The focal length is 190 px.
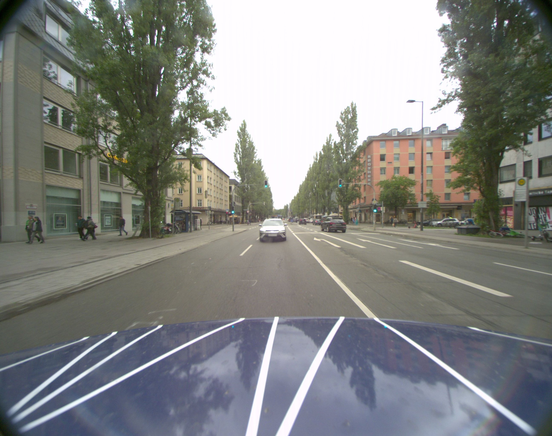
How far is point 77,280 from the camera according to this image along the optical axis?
5.53 m

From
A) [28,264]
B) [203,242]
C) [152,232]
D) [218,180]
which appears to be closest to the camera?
[28,264]

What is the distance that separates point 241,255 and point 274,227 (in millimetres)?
4933

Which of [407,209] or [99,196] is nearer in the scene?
[99,196]

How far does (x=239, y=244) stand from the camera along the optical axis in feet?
40.8

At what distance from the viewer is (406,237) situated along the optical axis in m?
15.7

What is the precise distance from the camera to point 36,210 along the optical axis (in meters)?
13.8

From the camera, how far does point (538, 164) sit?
58.0 ft

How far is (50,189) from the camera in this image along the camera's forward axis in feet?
48.9

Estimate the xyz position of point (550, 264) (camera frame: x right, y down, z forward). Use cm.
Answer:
(969, 156, 688)

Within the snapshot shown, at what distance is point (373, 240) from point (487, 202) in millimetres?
9571

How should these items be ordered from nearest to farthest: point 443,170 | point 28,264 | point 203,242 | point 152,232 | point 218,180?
point 28,264 → point 203,242 → point 152,232 → point 443,170 → point 218,180

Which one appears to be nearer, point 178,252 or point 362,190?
point 178,252

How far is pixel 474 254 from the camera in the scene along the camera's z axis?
8.64 metres

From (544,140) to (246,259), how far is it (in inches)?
1106

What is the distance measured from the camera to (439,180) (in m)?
41.0

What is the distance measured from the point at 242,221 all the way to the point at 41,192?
43069 mm

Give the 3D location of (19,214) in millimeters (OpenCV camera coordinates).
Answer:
(-17093, -364, 12864)

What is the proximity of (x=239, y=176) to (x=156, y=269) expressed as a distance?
51.4m

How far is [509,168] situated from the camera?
65.2 ft

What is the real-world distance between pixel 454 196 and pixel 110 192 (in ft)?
192

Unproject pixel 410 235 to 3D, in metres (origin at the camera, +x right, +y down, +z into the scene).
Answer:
(10.89, 1.28, 15.85)
